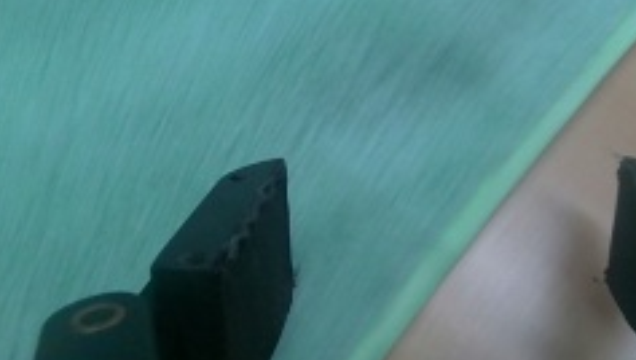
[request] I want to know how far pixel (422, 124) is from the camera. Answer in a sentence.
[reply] From the lens, pixel (422, 124) is about 4.8 inches away.
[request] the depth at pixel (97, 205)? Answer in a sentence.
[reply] Along the camera's viewing axis, pixel (97, 205) is 5.0 inches out.
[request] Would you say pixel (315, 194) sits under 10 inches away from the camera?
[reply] yes
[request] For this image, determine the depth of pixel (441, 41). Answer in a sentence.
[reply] From the lens, pixel (441, 41) is about 5.0 inches away.
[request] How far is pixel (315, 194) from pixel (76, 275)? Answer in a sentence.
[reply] From pixel (315, 194) to pixel (76, 275) it is 1.9 inches.
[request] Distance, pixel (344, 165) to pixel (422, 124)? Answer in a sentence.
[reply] The vector from pixel (344, 165) to pixel (422, 124) has a length of 0.7 inches.
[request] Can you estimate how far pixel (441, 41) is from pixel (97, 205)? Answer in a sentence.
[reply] The real-world distance between pixel (97, 205) and pixel (441, 41) is approximately 3.2 inches.
